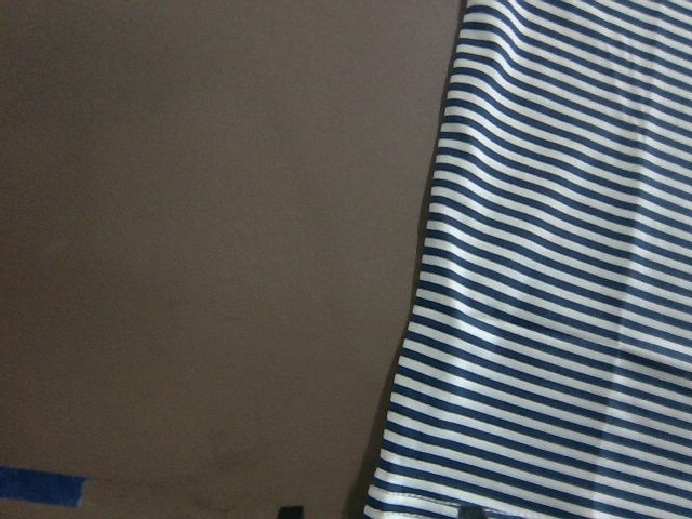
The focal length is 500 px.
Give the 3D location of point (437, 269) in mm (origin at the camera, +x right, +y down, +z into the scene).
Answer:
(34, 3, 186)

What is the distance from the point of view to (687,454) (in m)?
0.193

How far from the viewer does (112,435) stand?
0.167 metres

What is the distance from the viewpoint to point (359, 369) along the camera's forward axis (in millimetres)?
180

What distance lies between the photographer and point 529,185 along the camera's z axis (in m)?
0.197

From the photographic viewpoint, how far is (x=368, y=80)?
18.8 centimetres

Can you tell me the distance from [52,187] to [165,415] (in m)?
0.087

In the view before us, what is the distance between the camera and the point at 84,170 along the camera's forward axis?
0.174 meters

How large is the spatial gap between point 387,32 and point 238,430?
6.11 inches

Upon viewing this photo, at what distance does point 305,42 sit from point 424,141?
0.188 feet

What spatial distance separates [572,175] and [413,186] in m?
0.067

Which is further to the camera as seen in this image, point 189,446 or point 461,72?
point 461,72

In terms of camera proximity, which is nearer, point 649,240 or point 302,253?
point 302,253

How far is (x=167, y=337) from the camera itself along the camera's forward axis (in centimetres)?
17.2

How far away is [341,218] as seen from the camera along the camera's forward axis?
0.183 m

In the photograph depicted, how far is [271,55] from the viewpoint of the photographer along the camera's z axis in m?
0.185

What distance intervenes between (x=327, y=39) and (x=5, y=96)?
0.375ft

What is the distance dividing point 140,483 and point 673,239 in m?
0.220

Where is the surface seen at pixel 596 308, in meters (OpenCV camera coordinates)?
(0.097, 0.018, 0.195)

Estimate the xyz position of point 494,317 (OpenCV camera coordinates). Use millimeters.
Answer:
(55, 21, 188)

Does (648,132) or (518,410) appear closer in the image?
(518,410)
